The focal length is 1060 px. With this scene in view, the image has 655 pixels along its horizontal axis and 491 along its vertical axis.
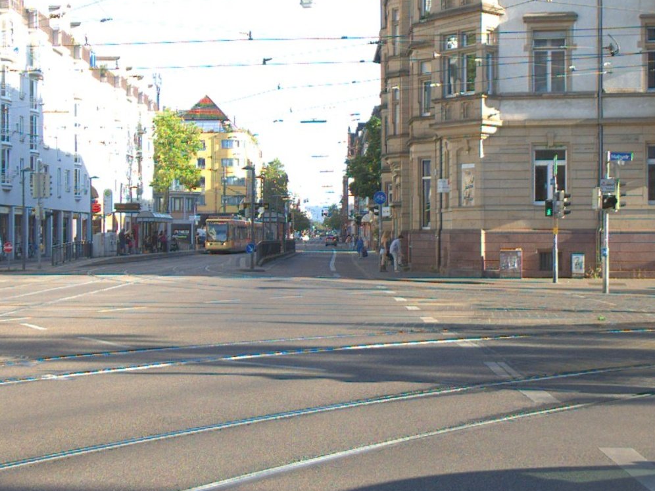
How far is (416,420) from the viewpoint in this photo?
28.4 feet

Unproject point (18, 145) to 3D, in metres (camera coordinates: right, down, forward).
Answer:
(-20.93, -6.42, 71.25)

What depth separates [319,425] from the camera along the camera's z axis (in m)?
8.44

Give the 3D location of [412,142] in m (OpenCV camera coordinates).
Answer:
(3.72, -4.30, 46.73)

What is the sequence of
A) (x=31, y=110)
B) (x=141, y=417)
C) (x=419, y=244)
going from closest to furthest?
(x=141, y=417), (x=419, y=244), (x=31, y=110)

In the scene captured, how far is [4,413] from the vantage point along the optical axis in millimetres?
9046

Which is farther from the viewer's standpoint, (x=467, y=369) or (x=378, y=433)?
(x=467, y=369)

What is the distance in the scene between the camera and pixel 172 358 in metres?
13.1

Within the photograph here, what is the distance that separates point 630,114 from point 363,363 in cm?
2878

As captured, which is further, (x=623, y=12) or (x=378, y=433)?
(x=623, y=12)

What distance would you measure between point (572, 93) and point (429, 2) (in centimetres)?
1209

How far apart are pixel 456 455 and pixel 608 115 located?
33.1m

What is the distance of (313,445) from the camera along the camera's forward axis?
25.0 feet

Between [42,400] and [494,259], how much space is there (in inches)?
1217

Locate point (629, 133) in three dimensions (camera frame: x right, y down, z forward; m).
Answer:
(10.88, -3.87, 38.44)

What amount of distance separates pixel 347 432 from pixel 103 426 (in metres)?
1.93

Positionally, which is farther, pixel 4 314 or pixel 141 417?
pixel 4 314

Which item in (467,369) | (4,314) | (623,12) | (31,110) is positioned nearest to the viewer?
(467,369)

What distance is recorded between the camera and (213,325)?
17195 mm

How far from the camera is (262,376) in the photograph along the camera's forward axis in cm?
1132

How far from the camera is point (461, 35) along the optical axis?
39.3 m

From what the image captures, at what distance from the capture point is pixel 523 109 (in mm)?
39056

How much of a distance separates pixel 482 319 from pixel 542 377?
24.0 feet
